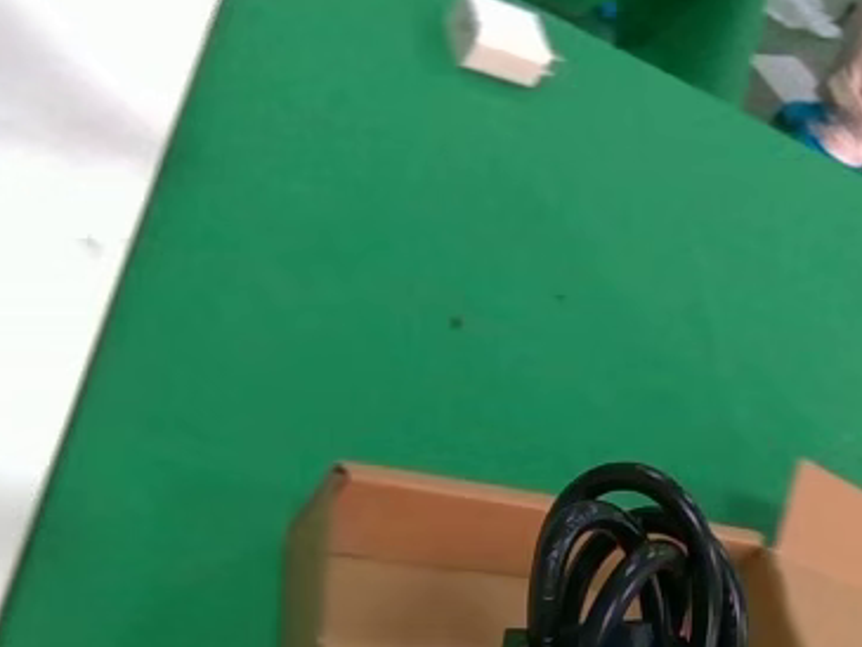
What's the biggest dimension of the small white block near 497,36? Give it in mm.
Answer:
69 millimetres
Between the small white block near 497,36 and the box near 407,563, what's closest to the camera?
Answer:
the box
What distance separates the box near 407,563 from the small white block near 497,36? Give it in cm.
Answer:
34.0 centimetres
